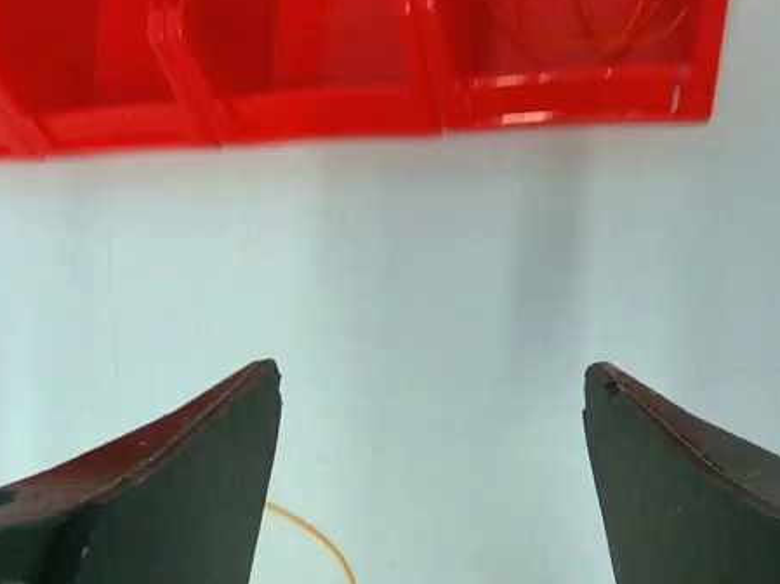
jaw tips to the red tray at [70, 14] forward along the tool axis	29.8 centimeters.
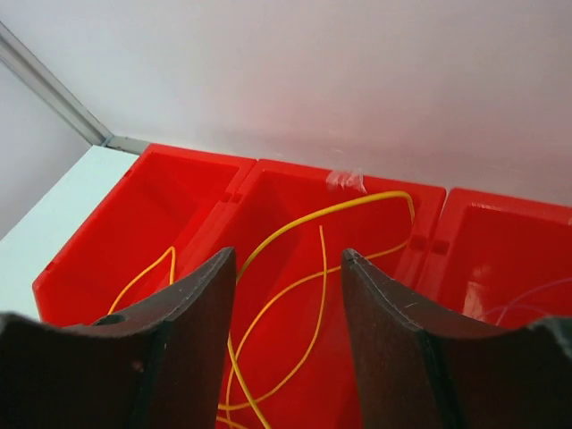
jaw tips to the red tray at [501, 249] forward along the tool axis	1.1 centimeters.
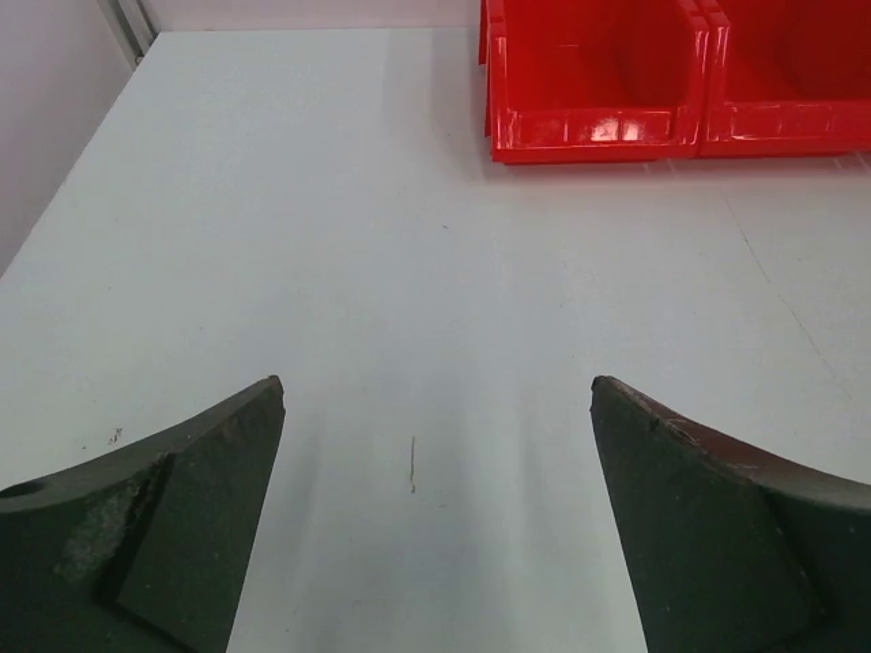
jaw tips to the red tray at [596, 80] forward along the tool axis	32.2 centimeters.
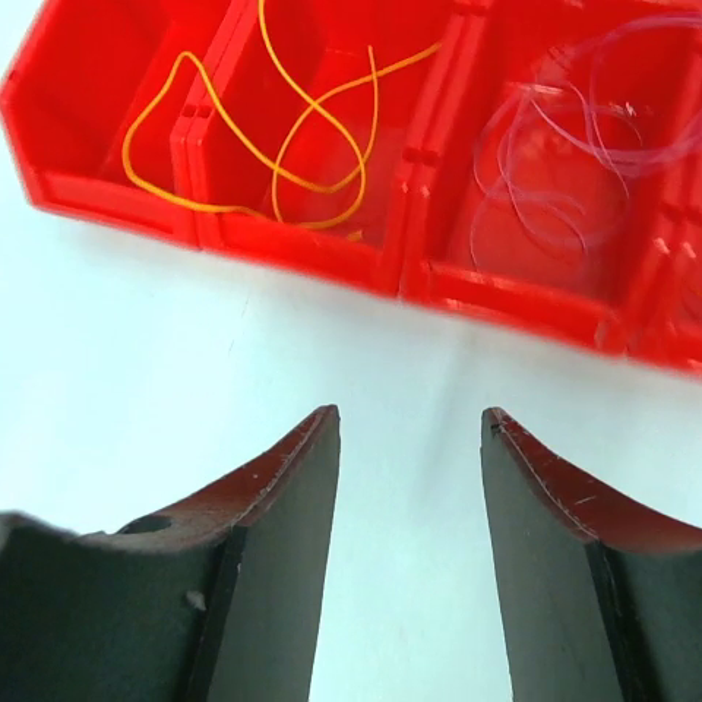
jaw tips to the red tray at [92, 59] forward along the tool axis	28.5 centimeters.
